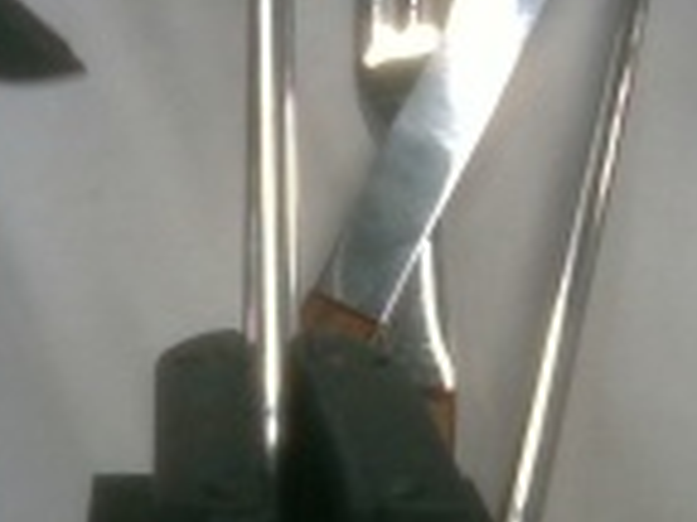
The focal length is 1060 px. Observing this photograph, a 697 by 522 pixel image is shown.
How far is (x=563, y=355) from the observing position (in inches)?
7.05

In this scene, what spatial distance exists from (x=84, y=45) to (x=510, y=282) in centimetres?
8.8

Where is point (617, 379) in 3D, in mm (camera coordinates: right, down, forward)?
(43, 20, 179)

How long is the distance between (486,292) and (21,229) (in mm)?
82

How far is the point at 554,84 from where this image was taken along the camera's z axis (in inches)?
7.56

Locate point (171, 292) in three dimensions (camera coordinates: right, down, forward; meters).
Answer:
(-0.031, 0.005, 0.181)

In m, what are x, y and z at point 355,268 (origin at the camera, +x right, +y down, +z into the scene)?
(0.001, 0.001, 0.174)

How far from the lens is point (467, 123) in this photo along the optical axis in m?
0.182

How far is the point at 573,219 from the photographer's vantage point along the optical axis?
0.610 ft

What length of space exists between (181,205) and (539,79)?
6.6 cm

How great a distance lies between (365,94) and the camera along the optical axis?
0.191 metres

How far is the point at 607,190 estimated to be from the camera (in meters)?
0.187

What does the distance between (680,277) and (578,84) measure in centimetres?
3.7

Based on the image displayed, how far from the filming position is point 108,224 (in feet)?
0.605

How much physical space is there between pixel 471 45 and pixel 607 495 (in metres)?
0.077

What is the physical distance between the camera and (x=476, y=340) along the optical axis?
7.09 inches

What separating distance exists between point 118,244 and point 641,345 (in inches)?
3.51

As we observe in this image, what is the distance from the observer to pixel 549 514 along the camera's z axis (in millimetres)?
173
